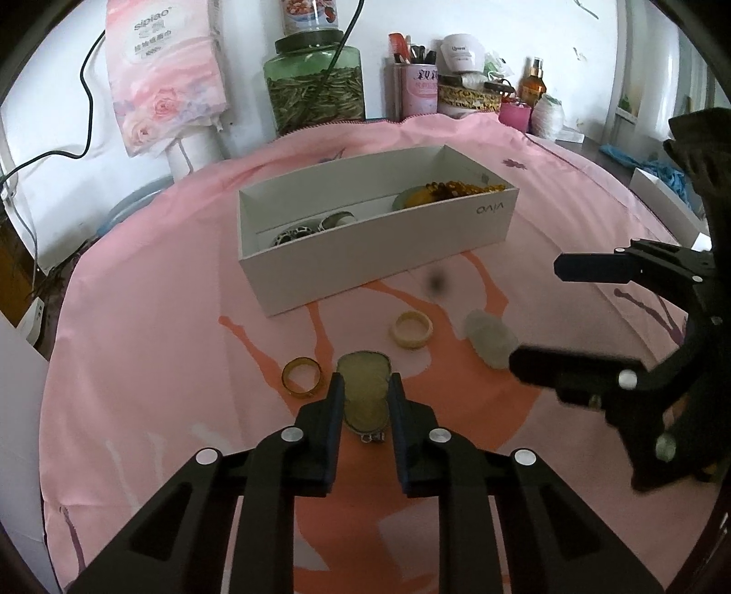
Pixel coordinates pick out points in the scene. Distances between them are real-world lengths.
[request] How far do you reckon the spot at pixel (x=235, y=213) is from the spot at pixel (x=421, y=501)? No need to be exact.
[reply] 26 centimeters
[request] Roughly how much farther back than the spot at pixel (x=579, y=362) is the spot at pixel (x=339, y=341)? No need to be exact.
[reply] 8 centimeters
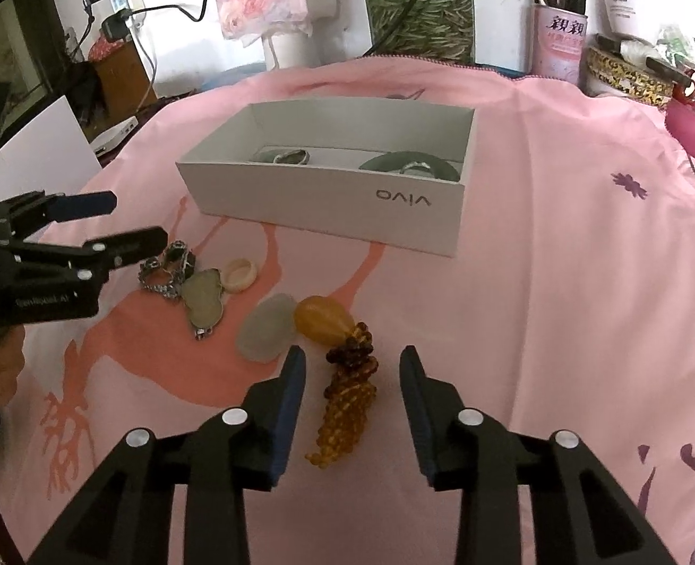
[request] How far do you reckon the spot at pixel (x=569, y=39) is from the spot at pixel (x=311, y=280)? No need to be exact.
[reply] 34 centimeters
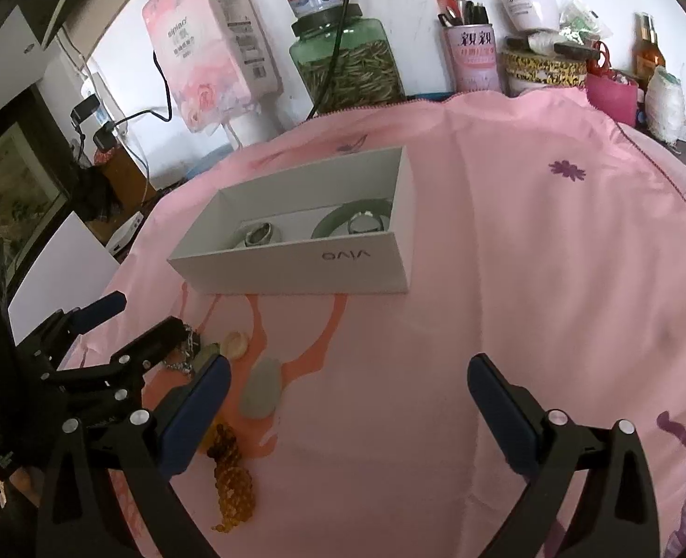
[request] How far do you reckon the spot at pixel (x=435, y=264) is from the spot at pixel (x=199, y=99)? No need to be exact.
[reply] 36 centimeters
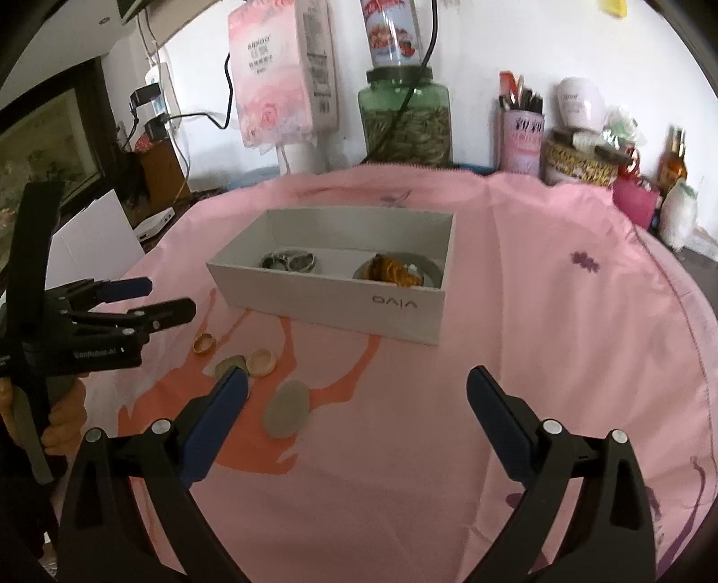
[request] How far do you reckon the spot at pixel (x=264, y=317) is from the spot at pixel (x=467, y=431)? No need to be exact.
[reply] 17 centimeters
